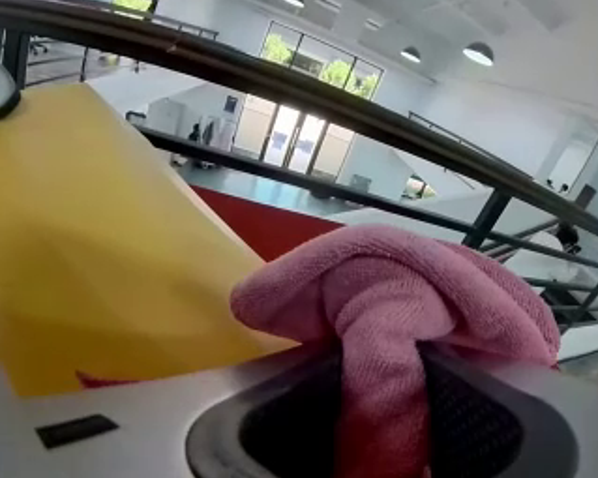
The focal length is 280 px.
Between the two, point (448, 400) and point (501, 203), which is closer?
point (448, 400)

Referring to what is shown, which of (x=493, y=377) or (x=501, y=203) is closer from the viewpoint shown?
(x=493, y=377)

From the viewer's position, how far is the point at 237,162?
2.215ft

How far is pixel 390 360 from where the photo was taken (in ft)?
0.28

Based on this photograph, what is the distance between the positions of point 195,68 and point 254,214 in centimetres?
32.1

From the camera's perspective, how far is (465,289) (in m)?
0.09

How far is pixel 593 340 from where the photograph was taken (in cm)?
148.3

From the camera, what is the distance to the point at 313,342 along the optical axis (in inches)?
4.10

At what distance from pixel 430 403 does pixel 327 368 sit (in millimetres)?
39

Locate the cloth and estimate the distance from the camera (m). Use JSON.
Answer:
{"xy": [398, 285], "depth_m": 0.094}

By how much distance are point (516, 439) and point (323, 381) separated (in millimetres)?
58

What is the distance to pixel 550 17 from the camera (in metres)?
2.33

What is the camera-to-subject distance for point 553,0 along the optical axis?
6.567 ft

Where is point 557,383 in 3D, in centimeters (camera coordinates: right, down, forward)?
(6.5, 4.2, 5.2)

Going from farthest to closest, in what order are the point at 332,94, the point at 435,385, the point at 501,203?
1. the point at 501,203
2. the point at 332,94
3. the point at 435,385

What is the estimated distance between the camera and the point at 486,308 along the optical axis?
86 millimetres

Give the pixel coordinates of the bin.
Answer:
(62, 237)

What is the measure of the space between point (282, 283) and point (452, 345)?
0.07 m

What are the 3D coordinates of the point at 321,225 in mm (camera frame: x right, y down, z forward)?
(46, -27, 595)
